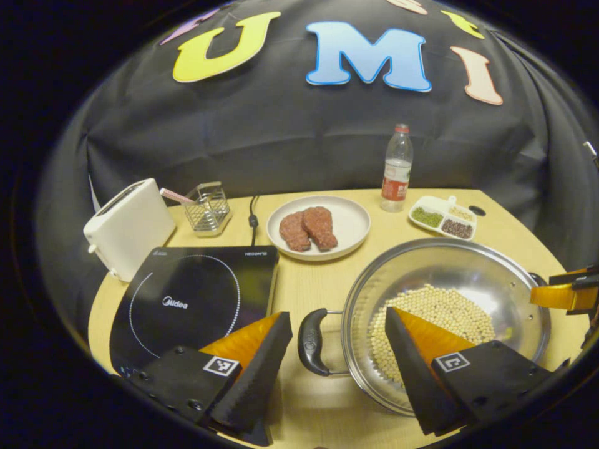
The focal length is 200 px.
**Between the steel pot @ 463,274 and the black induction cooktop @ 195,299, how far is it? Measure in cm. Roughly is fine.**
From the black induction cooktop @ 195,299 to the steel pot @ 463,274 it is 41 centimeters.

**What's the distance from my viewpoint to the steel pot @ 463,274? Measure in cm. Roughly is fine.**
Seen from the camera, the steel pot @ 463,274 lies at a depth of 22 centimeters.

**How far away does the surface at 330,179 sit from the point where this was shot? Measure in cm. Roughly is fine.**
The surface at 330,179 sits 59 centimeters from the camera.

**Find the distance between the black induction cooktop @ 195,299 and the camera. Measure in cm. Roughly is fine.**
Measured from the camera, the black induction cooktop @ 195,299 is 25 centimeters away.

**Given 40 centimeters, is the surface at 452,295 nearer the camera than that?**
Yes.

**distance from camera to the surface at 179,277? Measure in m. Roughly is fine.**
The range from the camera to the surface at 179,277 is 0.28 meters.

